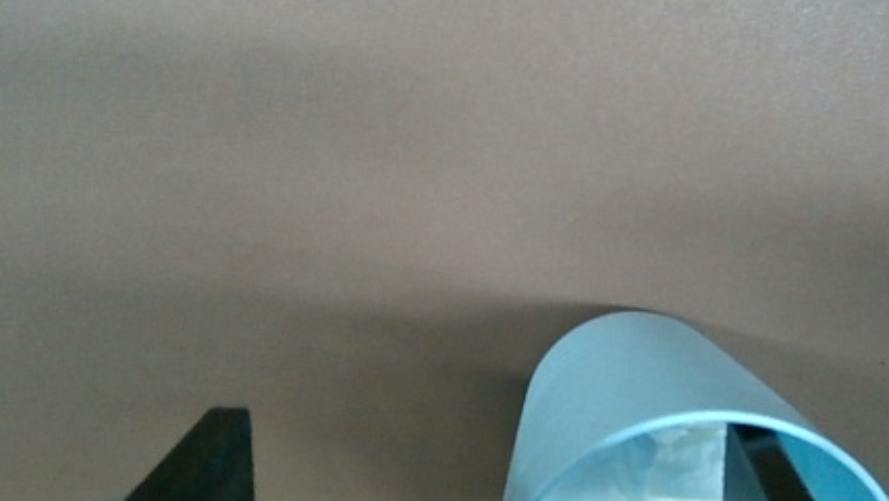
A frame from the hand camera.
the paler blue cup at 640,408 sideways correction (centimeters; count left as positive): -2.9
